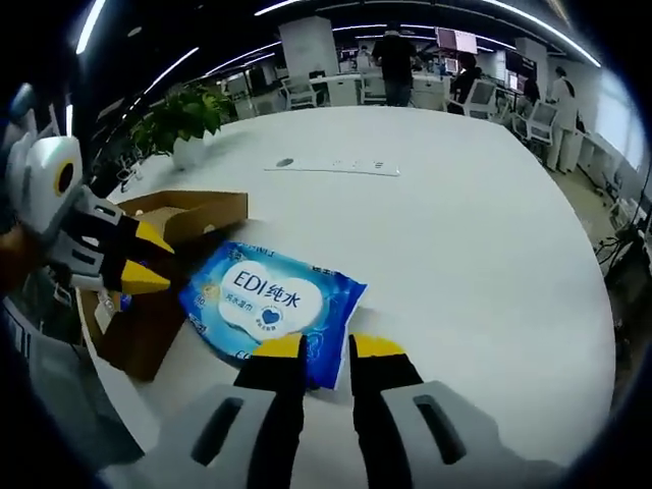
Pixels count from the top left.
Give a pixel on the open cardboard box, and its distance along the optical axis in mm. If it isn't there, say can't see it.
<153, 245>, 155 mm

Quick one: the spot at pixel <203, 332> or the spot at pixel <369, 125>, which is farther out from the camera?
spot at pixel <369, 125>

